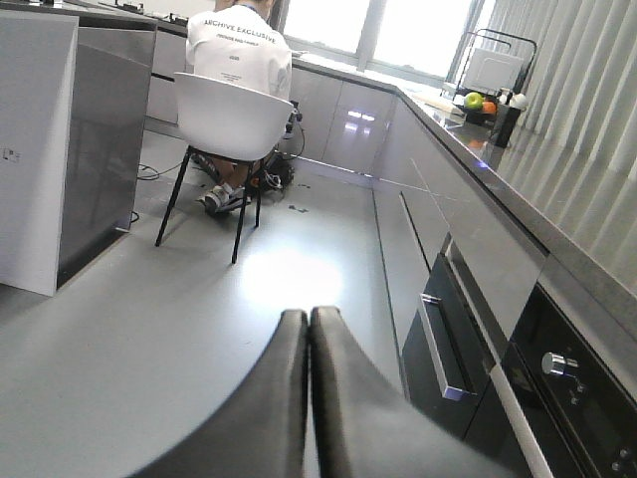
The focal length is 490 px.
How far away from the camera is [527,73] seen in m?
2.965

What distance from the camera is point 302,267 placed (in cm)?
235.8

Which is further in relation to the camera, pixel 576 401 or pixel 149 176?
pixel 149 176

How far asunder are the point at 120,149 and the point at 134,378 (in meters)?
0.929

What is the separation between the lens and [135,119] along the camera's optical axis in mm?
2012

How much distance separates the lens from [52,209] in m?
1.591

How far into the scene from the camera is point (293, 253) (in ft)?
8.154

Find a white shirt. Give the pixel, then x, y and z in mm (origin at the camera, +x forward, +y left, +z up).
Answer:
(239, 45), at (1989, 267, 697)

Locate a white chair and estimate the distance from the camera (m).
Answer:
(230, 118), 2.084 m

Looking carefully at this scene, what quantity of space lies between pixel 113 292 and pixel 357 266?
3.972 feet

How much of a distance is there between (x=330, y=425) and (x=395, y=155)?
308.5 centimetres

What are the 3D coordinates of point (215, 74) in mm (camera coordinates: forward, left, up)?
(2027, 371, 592)

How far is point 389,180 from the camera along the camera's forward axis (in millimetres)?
3094

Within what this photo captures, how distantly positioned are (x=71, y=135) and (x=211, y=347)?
31.66 inches

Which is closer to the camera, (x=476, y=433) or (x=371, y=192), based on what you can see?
(x=476, y=433)

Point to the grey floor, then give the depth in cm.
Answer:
(249, 289), 205.2 cm

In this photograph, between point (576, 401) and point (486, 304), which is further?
point (486, 304)

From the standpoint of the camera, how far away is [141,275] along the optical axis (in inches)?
76.74

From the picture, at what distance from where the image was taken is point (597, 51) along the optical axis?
83.13 inches

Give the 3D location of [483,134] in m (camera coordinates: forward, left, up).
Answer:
(1.923, -0.691, 0.325)
